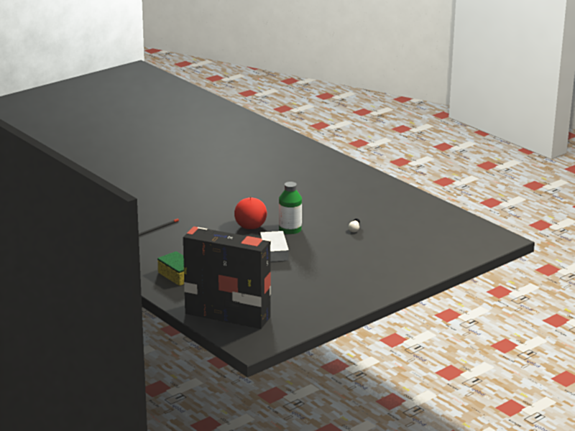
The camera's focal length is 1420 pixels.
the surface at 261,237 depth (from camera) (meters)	3.51
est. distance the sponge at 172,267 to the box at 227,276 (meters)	0.24
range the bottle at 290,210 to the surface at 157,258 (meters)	0.36
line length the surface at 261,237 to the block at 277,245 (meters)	0.07
